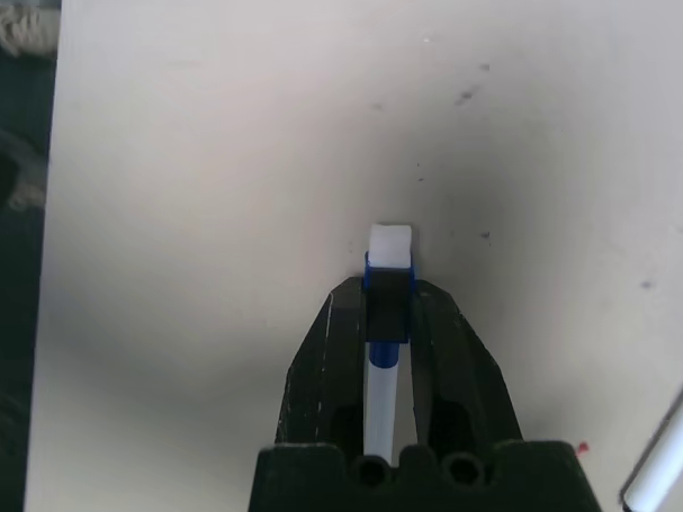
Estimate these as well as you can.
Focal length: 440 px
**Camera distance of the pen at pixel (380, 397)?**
about 139 millimeters

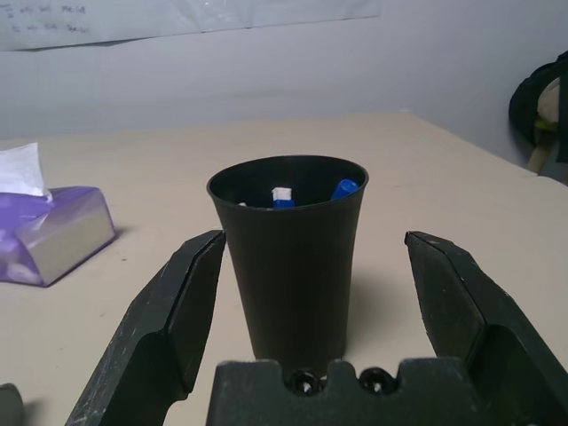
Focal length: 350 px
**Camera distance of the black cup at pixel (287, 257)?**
about 161 millimeters

